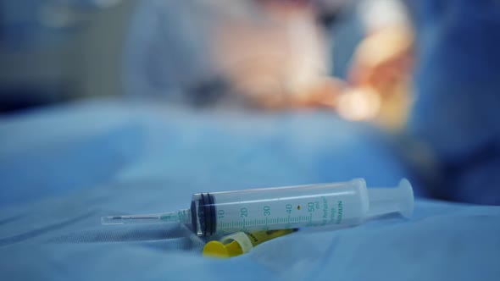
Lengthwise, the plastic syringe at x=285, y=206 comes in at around 8.1 inches.
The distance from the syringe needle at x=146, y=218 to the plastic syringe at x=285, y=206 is 3.6 inches.
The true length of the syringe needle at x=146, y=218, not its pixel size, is 2.2 inches.
